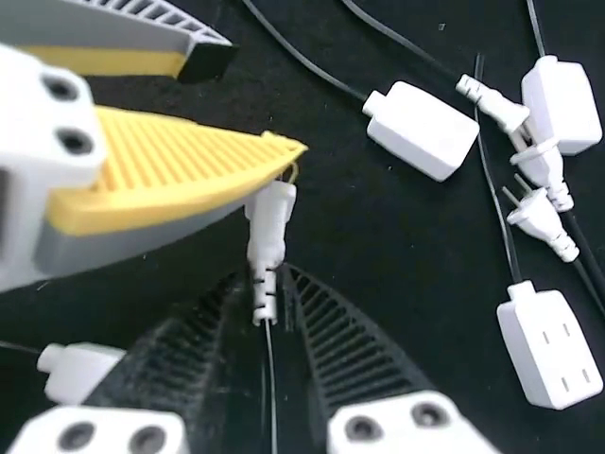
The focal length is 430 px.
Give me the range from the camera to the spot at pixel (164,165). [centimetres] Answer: 8.3 centimetres
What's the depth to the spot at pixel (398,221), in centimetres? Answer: 21.6 centimetres
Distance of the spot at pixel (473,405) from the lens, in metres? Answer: 0.201 metres
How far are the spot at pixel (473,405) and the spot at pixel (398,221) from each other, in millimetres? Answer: 92 millimetres
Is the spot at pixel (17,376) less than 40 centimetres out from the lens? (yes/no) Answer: yes
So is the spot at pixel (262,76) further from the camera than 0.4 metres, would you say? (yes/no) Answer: no
